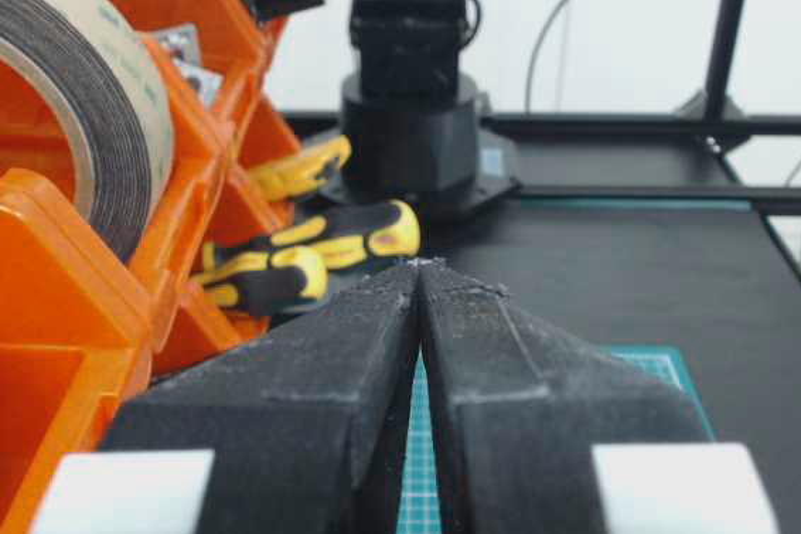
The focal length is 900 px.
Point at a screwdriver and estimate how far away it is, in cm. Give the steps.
Pixel: (259, 283)
Endpoints: (258, 252), (265, 314)
Size in pixels = √((265 − 258)² + (314 − 252)²) = 62 px
Real size ≈ 3.6 cm
Distance from the camera = focal length × real size / size in pixels = 900 × 3.6 / 62 = 52.3 cm
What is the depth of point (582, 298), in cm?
64.5
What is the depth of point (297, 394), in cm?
6.4
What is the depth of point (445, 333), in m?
0.083
